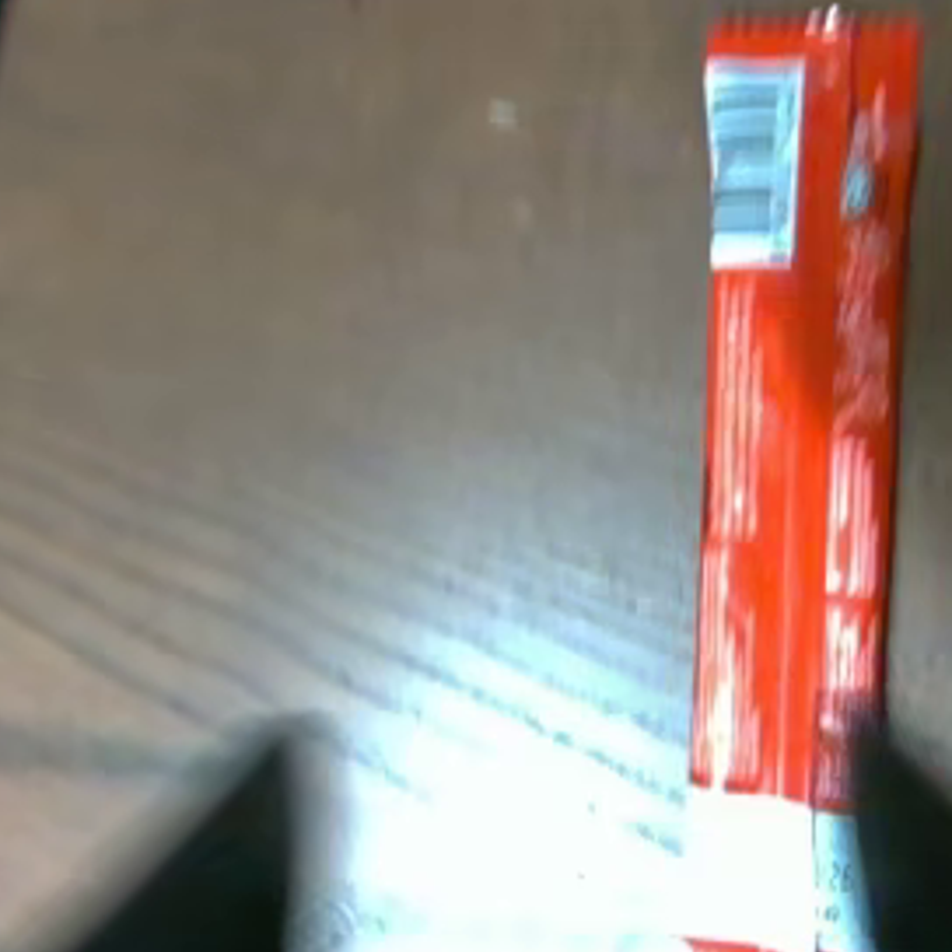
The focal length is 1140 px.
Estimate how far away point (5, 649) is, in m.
0.230
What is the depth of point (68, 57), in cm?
22.8
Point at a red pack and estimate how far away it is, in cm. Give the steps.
Position in the image: (813, 78)
Endpoints: (705, 500), (891, 507)
Size in the image = √((891 - 705)² + (507 - 500)²) = 186 px
True size ≈ 2.9 cm
Distance from the camera = focal length × true size / size in the image = 1140 × 2.9 / 186 = 17.8 cm
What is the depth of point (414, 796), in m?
0.203
